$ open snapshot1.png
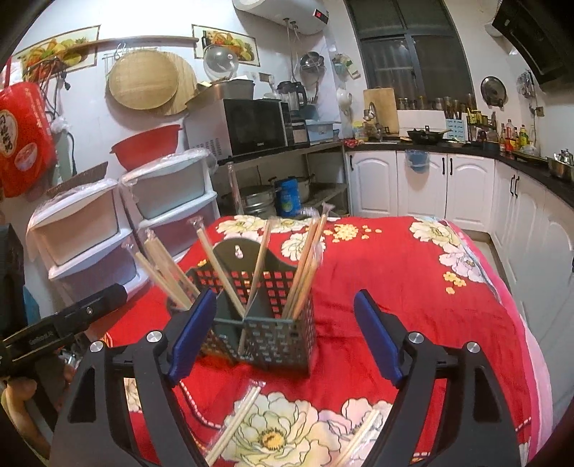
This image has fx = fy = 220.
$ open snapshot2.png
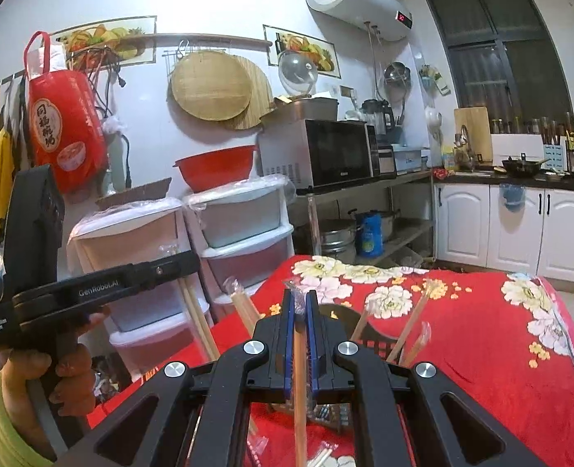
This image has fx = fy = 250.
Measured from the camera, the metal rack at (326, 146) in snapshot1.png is 54.0 inches away.
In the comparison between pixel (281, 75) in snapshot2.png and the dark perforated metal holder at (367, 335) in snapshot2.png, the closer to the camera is the dark perforated metal holder at (367, 335) in snapshot2.png.
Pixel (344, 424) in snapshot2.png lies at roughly 9.5 inches from the camera.
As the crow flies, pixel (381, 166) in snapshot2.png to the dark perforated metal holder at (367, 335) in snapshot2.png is 42.7 inches.
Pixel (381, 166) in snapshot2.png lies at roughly 46.3 inches from the camera.
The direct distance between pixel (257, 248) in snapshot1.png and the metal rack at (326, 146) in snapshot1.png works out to 51.5 inches.
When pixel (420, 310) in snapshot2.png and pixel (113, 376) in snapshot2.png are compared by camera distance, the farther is pixel (113, 376) in snapshot2.png.
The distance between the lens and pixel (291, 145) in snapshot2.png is 36.9 inches.
